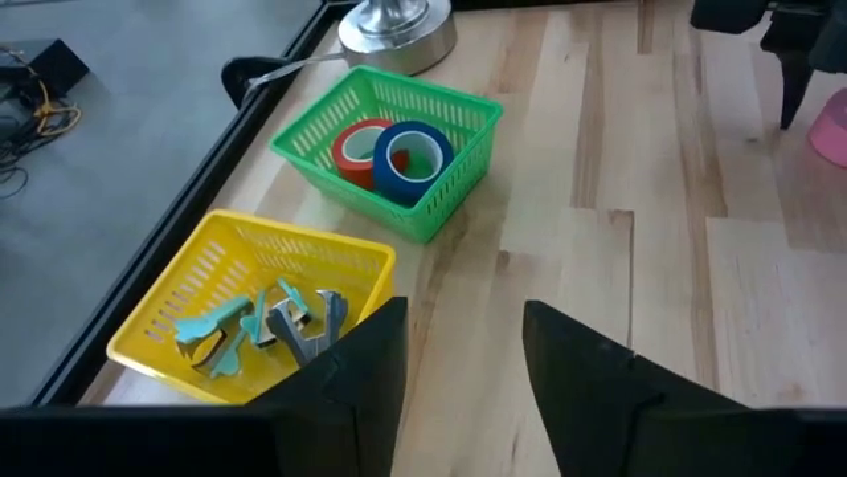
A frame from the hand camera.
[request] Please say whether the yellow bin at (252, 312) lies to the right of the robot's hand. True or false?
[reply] False
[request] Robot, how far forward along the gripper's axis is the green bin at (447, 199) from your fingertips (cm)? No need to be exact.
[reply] ~21 cm
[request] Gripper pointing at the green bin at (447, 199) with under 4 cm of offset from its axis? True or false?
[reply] True
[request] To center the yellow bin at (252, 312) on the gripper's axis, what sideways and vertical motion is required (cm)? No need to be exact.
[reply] Left: 14 cm, down: 10 cm
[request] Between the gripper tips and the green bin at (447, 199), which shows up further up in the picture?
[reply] The green bin at (447, 199)
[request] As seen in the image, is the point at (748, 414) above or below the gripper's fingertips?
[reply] Below
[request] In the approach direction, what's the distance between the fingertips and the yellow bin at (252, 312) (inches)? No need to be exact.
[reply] ~7 in
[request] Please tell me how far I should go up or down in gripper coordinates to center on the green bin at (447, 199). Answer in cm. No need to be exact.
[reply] Down: 2 cm
